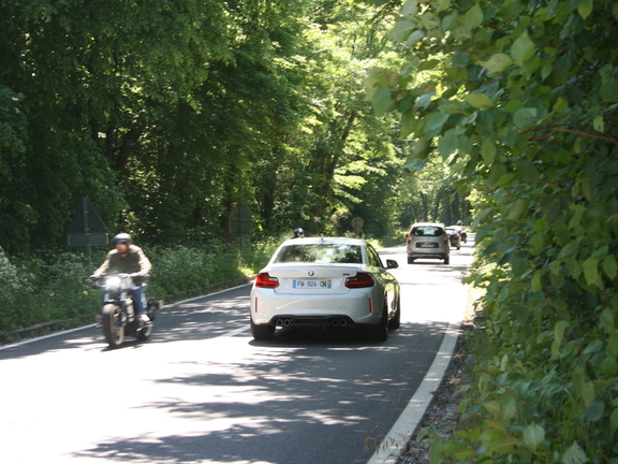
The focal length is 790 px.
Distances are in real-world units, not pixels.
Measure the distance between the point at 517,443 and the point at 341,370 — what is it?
6.07 m

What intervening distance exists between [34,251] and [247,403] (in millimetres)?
14496

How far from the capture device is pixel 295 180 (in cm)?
4453

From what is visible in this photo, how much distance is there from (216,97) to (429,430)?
23.5 m

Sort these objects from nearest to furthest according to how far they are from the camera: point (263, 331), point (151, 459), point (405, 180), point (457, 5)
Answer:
point (457, 5) < point (151, 459) < point (263, 331) < point (405, 180)

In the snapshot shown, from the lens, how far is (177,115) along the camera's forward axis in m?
27.6

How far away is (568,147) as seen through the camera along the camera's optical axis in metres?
3.67

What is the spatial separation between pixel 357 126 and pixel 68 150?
2579 centimetres

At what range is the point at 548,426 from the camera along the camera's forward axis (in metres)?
4.05

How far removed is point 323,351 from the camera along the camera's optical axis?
1100cm

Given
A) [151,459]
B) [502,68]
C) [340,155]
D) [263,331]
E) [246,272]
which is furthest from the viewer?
[340,155]

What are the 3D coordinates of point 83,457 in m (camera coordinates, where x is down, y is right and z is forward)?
(1.61, -1.61, 5.66)

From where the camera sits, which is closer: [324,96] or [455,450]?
[455,450]

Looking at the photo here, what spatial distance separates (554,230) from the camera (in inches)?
141

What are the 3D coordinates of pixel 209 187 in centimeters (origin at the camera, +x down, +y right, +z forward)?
(-169, -377, 3010)

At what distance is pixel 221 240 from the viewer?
1307 inches

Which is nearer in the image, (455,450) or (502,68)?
(502,68)

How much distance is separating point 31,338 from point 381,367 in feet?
21.8

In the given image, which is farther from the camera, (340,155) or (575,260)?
(340,155)

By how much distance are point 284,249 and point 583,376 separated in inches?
356

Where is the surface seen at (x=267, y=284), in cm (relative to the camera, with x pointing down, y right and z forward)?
(77, -61, 1168)

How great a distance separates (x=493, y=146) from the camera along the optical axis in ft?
9.13

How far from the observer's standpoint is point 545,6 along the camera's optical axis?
3.30m
